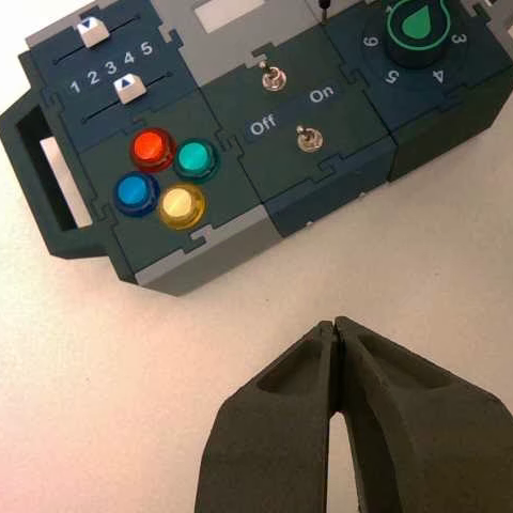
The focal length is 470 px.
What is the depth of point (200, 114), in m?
0.327
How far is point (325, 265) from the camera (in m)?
0.390
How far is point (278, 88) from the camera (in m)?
0.326
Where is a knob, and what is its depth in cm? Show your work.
Location: (419, 20)
Endpoints: (385, 34), (449, 34)
Size in the image = 449 - 385 = 64 px
Actual size: about 4.2 cm
Distance from the camera = focal length * actual size / size in the image = 470 * 4.2 / 64 = 30.8 cm
